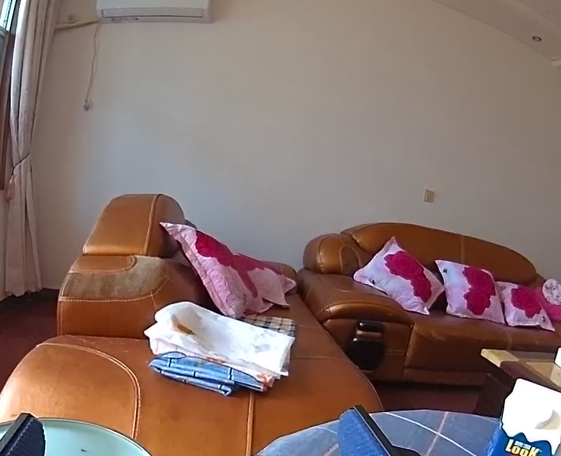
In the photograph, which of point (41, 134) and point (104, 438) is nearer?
point (104, 438)

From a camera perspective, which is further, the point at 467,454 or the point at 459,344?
the point at 459,344

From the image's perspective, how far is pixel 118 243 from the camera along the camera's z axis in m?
1.402

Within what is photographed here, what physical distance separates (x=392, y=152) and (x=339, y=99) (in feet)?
1.801

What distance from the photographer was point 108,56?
2538 millimetres

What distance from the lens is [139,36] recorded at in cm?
257.5

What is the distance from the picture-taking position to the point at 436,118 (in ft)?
9.709

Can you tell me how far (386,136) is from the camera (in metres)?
2.900

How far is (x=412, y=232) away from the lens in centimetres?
271.8

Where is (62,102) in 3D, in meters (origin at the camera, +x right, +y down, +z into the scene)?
(-1.511, -0.999, 2.479)

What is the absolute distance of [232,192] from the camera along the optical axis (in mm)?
2738

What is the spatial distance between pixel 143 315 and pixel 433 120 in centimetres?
271.9

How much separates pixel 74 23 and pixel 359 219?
2.606 m

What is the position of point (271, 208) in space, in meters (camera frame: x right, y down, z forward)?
(-0.060, -0.135, 2.788)

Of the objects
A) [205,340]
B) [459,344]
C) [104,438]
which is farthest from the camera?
[459,344]

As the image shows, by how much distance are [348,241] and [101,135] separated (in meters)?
1.846

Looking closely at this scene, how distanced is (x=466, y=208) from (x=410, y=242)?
0.803m

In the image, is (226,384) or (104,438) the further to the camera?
(226,384)

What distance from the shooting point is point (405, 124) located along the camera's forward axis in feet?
9.582

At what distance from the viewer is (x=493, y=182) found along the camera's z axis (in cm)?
306.6

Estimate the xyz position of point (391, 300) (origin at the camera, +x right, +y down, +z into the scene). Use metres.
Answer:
(0.598, 0.357, 2.015)

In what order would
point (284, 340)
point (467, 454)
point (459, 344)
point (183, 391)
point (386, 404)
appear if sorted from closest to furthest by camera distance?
1. point (467, 454)
2. point (183, 391)
3. point (284, 340)
4. point (386, 404)
5. point (459, 344)

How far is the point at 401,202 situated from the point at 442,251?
0.498m
